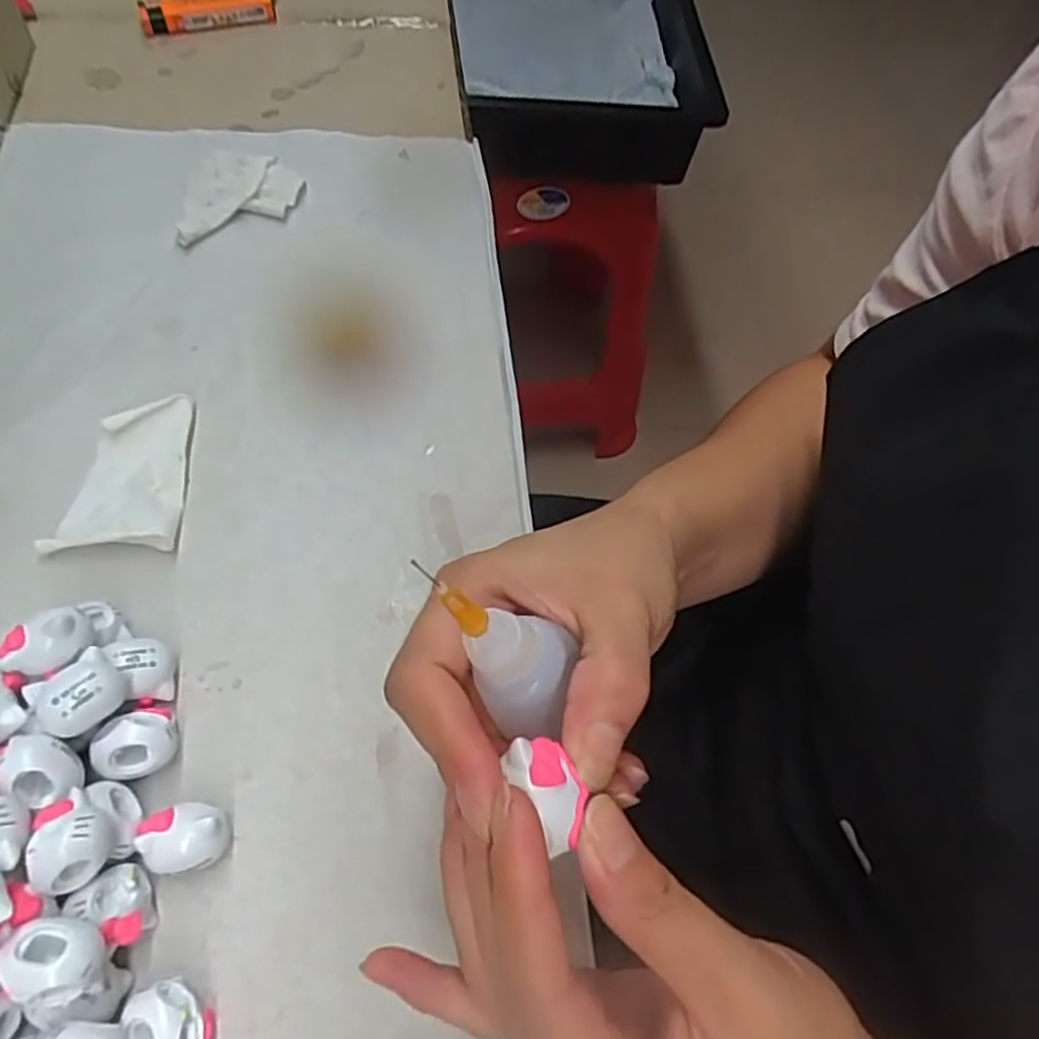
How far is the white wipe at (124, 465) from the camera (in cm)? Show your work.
Opposite edges: (34, 544), (176, 544)
True size ≈ 5.8 cm
Apparent size = 176 − 34 = 142 px
Focal length ≈ 760 px
Distance from the camera = focal length × true size ÷ apparent size = 760 × 5.8 ÷ 142 = 31.0 cm
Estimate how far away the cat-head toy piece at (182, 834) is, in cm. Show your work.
Opposite edges: (133, 840), (231, 840)
True size ≈ 3.1 cm
Apparent size = 231 − 133 = 98 px
Distance from the camera = focal length × true size ÷ apparent size = 760 × 3.1 ÷ 98 = 24.0 cm
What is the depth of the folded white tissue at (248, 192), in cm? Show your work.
Opposite edges: (176, 223), (305, 185)
True size ≈ 7.0 cm
Apparent size = √((305 − 176)² + (223 − 185)²) = 134 px
Distance from the camera = focal length × true size ÷ apparent size = 760 × 7.0 ÷ 134 = 39.7 cm
